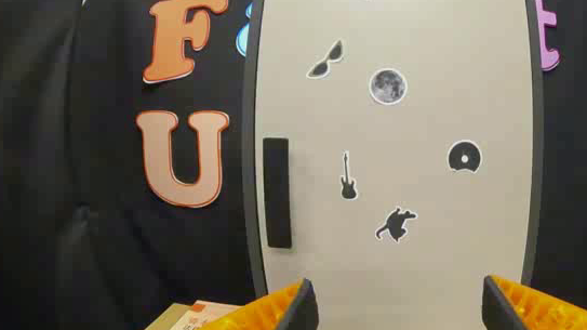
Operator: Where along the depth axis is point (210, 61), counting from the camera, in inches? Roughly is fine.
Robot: about 38 in
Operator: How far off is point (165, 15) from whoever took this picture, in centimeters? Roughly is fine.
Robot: about 99 cm
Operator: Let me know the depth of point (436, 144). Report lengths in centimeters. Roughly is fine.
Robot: about 38 cm
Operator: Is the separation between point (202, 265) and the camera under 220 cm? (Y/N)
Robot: Y
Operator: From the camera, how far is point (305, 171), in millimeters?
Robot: about 411 mm
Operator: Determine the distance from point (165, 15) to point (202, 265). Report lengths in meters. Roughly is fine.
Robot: about 0.88 m
